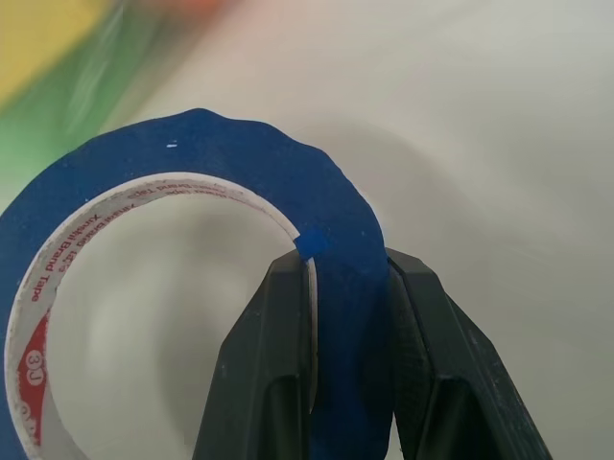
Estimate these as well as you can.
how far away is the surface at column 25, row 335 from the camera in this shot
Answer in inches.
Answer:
3.9
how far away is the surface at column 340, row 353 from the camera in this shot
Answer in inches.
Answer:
3.0
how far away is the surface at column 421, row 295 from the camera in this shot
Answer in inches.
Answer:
2.8
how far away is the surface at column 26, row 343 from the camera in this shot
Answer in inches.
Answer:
3.9
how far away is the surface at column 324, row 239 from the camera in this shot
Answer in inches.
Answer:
3.4
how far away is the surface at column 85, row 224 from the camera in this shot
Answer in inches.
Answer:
4.1
